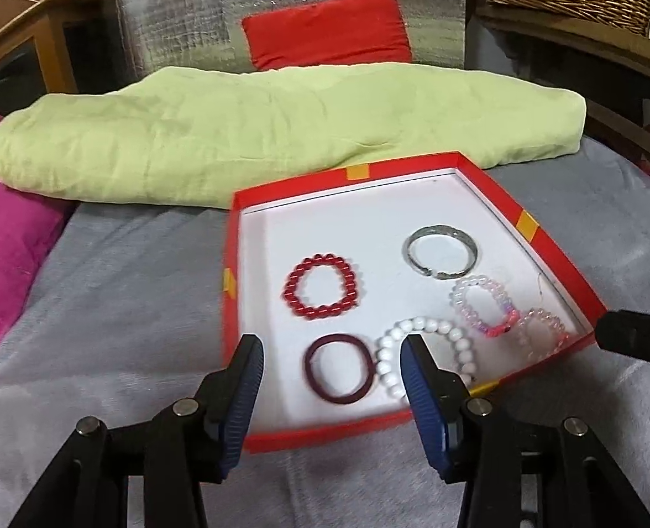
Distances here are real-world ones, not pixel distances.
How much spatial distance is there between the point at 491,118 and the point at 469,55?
68.5cm

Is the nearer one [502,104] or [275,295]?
[275,295]

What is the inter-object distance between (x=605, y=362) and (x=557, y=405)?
6.1cm

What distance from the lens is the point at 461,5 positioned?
27.10 inches

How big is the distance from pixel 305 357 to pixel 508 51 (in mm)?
1126

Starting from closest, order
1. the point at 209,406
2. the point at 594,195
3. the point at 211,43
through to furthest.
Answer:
the point at 209,406
the point at 594,195
the point at 211,43

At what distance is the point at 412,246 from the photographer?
0.958 feet

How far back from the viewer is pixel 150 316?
269 millimetres

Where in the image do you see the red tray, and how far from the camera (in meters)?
(559, 261), 0.234 meters

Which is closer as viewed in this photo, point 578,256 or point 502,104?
point 578,256

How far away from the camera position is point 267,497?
160mm

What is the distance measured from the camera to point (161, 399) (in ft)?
0.692

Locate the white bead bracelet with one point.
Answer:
(465, 357)

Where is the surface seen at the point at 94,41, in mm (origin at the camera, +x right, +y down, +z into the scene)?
(-634, -600, 615)

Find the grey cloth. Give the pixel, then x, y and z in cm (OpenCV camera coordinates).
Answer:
(125, 297), at (-19.4, 3.3, 28.9)

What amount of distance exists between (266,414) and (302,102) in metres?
0.356

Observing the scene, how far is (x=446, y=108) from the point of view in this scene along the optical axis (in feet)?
1.323

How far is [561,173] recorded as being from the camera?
38.9 cm

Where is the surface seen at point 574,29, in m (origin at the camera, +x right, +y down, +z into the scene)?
(0.506, -0.473, 0.419)

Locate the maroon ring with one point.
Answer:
[338,369]

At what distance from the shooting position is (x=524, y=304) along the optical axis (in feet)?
0.762
